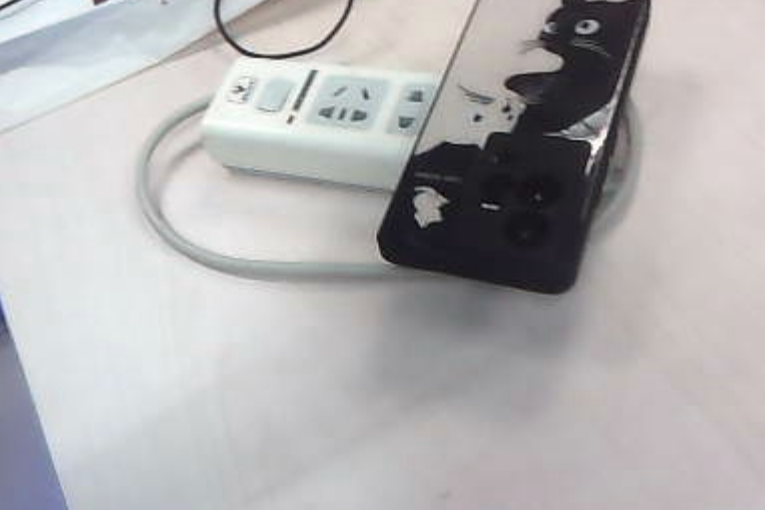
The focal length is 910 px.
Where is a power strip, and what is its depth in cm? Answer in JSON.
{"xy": [317, 121], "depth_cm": 44.4}
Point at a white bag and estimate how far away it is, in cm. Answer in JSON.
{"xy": [95, 27], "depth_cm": 57.2}
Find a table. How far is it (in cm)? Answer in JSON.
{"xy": [735, 351], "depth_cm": 35.7}
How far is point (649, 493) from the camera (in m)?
0.333
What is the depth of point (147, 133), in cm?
52.5
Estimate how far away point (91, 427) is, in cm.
41.1
